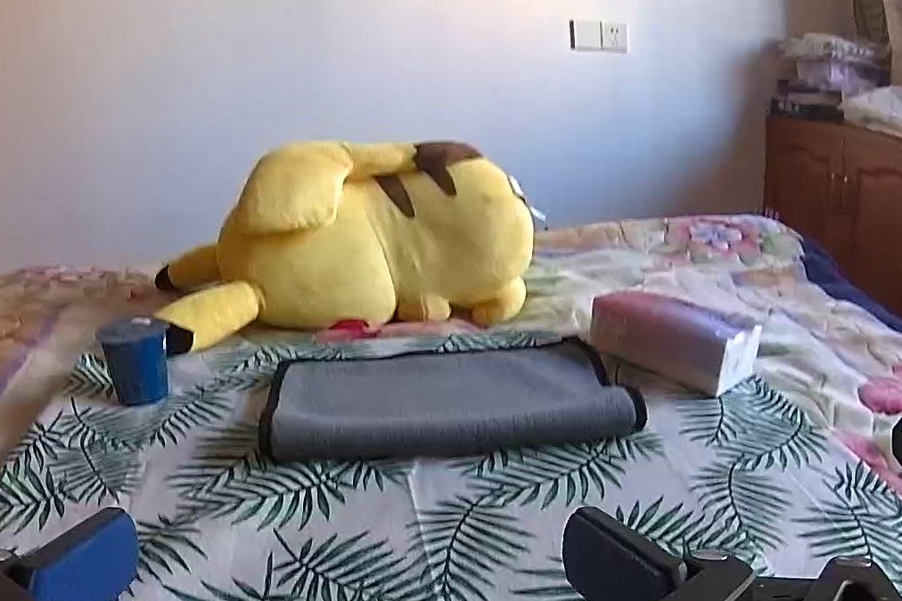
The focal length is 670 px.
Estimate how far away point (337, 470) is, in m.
0.462
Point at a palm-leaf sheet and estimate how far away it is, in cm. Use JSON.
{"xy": [349, 546], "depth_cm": 38.3}
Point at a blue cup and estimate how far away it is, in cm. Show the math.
Location: (137, 361)
Opposite edges: (133, 318), (135, 406)
Size in pixels = sqrt((135 - 133)^2 + (406 - 318)^2) = 88 px
Actual size: about 8.0 cm
Distance = focal length * actual size / size in pixels = 670 * 8.0 / 88 = 60.9 cm
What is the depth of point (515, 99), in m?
1.655
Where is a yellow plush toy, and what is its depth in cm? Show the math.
Location: (376, 247)
Opposite edges: (336, 141), (351, 322)
Size in pixels = sqrt((351 - 336)^2 + (322 - 141)^2) = 182 px
Actual size: about 21.8 cm
Distance = focal length * actual size / size in pixels = 670 * 21.8 / 182 = 80.3 cm
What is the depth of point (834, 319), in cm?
71.9
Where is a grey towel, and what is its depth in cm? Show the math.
Location: (443, 410)
Opposite edges: (260, 419), (628, 388)
Size in pixels = sqrt((628 - 260)^2 + (419 - 388)^2) = 369 px
Actual size: about 28.3 cm
Distance = focal length * actual size / size in pixels = 670 * 28.3 / 369 = 51.4 cm
